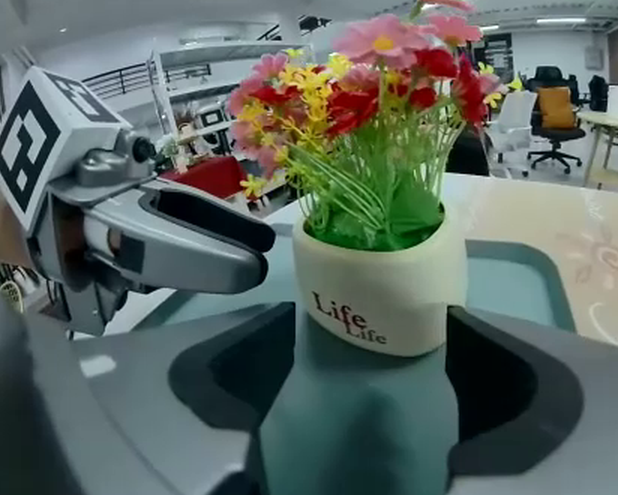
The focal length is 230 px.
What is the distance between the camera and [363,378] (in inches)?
5.48

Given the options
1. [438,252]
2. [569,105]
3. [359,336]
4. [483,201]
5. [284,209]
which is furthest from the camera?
[569,105]

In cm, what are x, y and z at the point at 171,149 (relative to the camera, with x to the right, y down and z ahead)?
(-97.0, -61.6, 142.3)

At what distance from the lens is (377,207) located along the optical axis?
0.116 metres

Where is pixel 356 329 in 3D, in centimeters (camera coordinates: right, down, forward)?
(2.8, 5.3, 14.3)

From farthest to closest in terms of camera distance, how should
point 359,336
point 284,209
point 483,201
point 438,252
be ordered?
point 284,209 > point 483,201 > point 359,336 > point 438,252

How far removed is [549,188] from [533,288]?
0.220 meters

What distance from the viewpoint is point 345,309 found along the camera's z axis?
0.137m

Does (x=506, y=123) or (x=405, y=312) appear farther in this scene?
(x=506, y=123)

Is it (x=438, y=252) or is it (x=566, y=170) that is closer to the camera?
(x=438, y=252)

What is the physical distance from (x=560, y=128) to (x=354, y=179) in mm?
3002

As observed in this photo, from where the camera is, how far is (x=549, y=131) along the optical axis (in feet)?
4.205

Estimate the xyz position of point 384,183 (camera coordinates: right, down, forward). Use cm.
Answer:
(3.9, -3.3, 11.0)

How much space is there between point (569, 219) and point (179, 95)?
2.682 m

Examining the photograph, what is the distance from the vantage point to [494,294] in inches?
5.54

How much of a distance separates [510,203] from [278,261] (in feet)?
1.001

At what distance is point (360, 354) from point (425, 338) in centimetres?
4.7

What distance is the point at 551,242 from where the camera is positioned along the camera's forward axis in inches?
5.75

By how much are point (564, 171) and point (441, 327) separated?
9.362 feet

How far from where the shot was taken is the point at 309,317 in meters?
0.197

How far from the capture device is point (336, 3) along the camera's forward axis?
2731 millimetres

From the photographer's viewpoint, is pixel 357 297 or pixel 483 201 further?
pixel 483 201

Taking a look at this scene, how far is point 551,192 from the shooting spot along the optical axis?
0.197 metres
